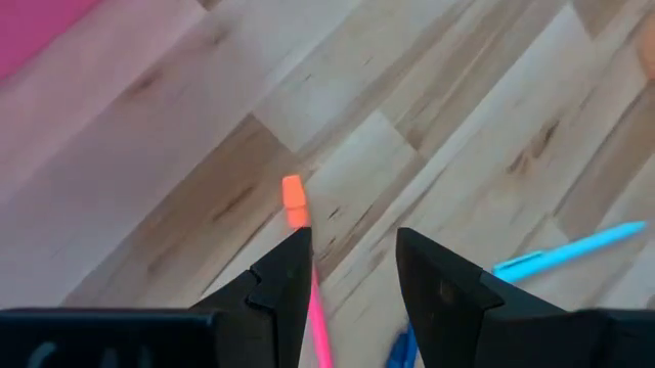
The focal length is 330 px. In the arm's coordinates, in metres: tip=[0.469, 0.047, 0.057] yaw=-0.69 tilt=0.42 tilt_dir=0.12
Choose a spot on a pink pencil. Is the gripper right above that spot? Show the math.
Pink pencil: at (294, 198)
Going straight down, the gripper lands at: (312, 217)
Error right in the picture ~ -0.010 m
Error up in the picture ~ 0.011 m
Picture right, in the arm's axes = (cos(yaw), sin(yaw)) = (cos(-0.69), sin(-0.69)) = (0.771, -0.637)
Picture up, in the arm's axes = (-sin(yaw), cos(yaw)) = (0.637, 0.771)
Move = error right * picture right + error up * picture up = -0.010 * (0.771, -0.637) + 0.011 * (0.637, 0.771) = (-0.001, 0.015) m
Goal = tip + move = (0.469, 0.047) + (-0.001, 0.015) = (0.468, 0.062) m
Distance to move = sqrt((-0.001)**2 + 0.015**2) = 0.015 m
Lined up (within 0.02 m)? 0.015 < 0.02, so yes
